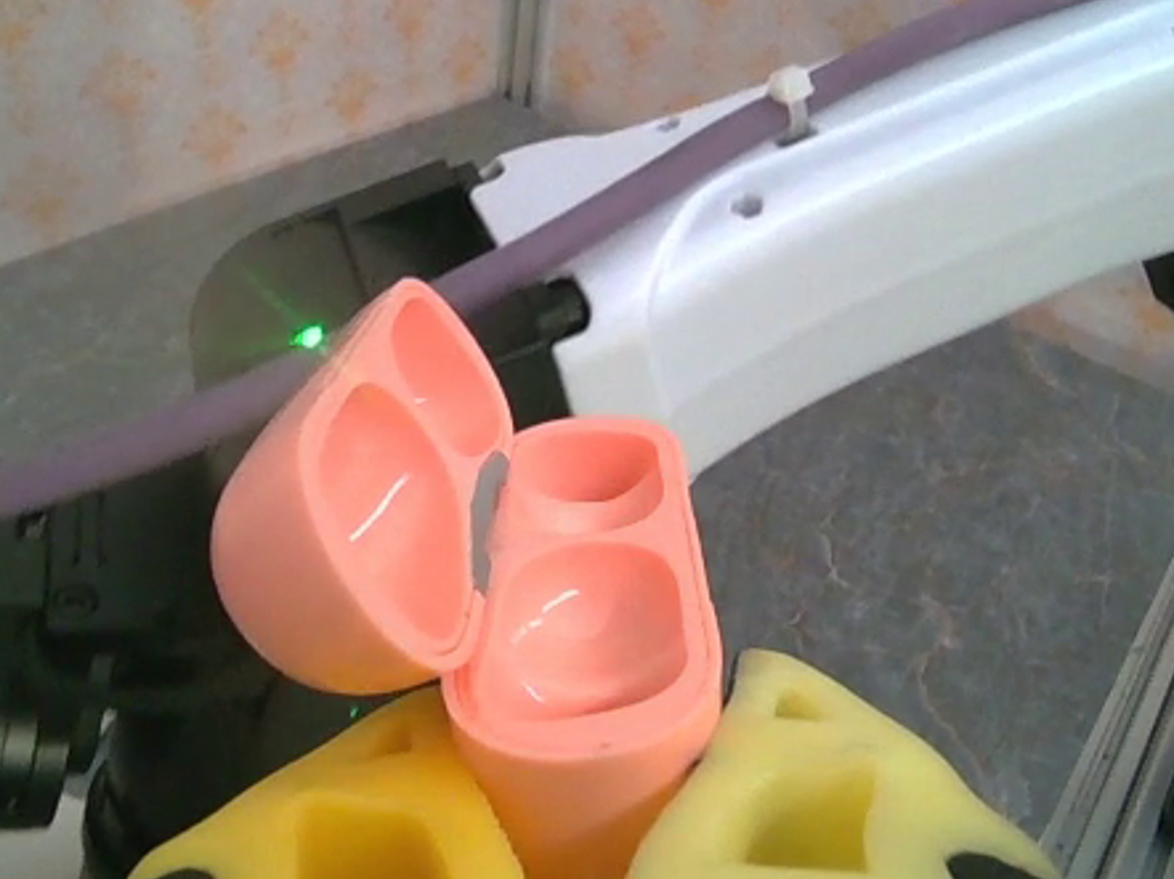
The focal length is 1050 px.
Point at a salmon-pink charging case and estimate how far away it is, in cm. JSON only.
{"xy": [580, 665], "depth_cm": 8.2}
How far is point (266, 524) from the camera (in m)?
0.070
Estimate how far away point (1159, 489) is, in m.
0.653
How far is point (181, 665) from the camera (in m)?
0.188
